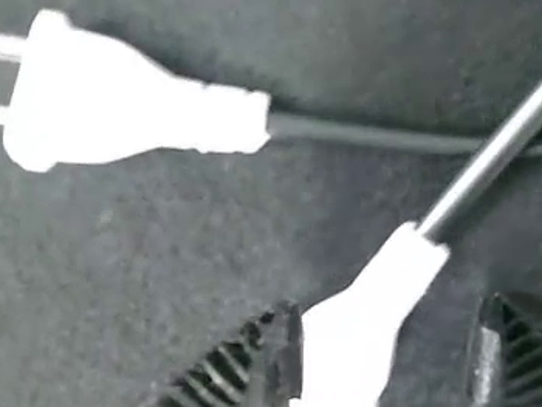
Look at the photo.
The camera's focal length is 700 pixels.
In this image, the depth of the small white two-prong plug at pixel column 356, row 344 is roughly 12.7 centimeters.
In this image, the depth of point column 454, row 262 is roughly 12.1 centimeters.
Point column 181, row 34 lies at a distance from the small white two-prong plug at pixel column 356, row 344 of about 6.3 centimeters.
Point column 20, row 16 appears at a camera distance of 13.3 centimeters.
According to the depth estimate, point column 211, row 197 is 13.2 centimeters from the camera.
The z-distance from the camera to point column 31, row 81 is 12.7 centimeters.
